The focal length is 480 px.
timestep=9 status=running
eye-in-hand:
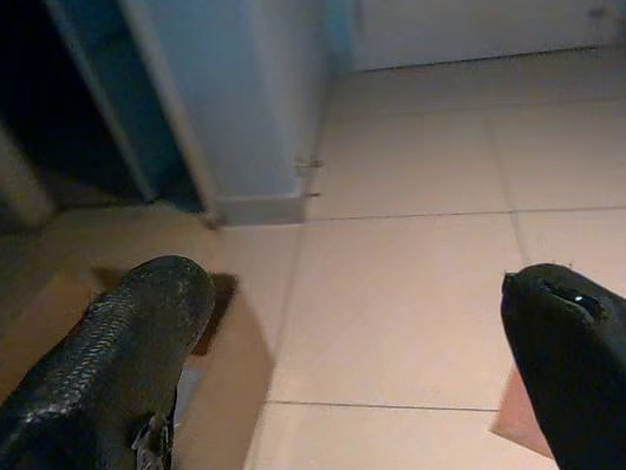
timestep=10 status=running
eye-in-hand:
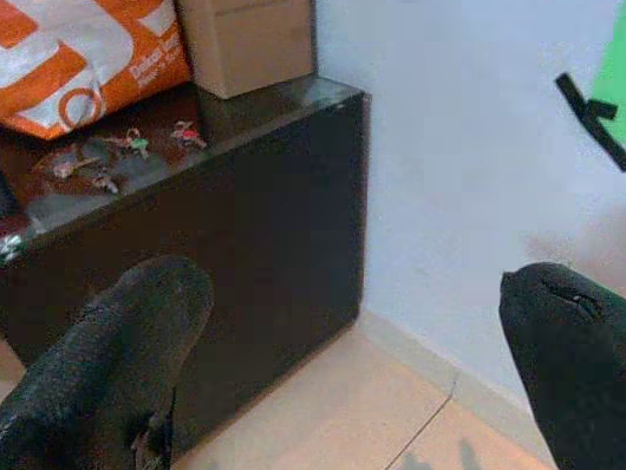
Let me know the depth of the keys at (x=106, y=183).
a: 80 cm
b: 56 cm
b
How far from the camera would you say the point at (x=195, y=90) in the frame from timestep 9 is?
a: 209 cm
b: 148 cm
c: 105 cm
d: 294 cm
c
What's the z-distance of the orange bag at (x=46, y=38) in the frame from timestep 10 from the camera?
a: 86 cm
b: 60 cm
b
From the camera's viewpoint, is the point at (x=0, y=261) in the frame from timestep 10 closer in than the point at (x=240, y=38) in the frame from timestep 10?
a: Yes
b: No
a
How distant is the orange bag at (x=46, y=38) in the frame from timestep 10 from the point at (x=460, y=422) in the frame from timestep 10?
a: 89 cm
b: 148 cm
a
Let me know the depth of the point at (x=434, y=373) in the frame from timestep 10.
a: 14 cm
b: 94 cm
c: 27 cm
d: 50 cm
b
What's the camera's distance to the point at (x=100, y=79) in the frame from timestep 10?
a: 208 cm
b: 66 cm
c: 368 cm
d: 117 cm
b
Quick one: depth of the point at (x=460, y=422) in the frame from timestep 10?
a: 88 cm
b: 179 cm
a
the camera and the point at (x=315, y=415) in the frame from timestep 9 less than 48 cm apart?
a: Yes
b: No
b
